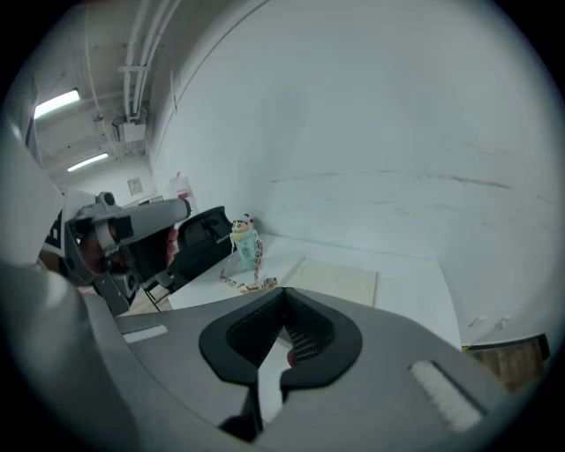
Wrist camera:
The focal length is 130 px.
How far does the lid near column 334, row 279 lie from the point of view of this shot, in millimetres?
Roughly 327 mm
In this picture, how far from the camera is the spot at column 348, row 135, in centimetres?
Roughly 38.6 cm
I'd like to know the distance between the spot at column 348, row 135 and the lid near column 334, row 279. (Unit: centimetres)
Roughly 46.5 cm
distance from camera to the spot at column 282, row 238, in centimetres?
Roughly 74.1 cm
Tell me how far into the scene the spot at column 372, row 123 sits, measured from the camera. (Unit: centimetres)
Roughly 32.5 cm
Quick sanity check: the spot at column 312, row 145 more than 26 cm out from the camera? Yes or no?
Yes
